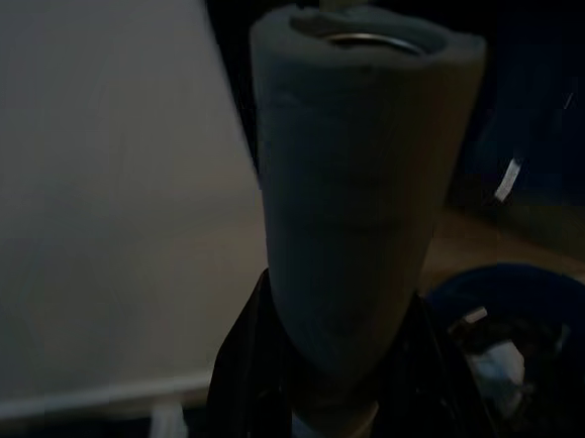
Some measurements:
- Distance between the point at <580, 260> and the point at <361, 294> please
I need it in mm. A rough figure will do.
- The Euclidean distance from the point at <580, 260> to the point at <361, 294> measures 942mm.
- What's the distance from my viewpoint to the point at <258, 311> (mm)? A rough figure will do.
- From where the picture was taken, the point at <258, 311> is about 71mm away.
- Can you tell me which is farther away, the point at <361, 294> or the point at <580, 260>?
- From the camera's viewpoint, the farther of the point at <361, 294> and the point at <580, 260> is the point at <580, 260>.
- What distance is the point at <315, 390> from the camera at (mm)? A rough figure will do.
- The depth of the point at <315, 390> is 75mm.
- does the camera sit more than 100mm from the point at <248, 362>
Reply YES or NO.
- NO
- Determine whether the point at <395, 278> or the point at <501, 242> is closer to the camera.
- Of the point at <395, 278> and the point at <501, 242>, the shallower in depth is the point at <395, 278>.
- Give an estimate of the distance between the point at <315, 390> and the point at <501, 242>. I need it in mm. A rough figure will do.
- The 3D distance between the point at <315, 390> and the point at <501, 242> comes to 871mm.
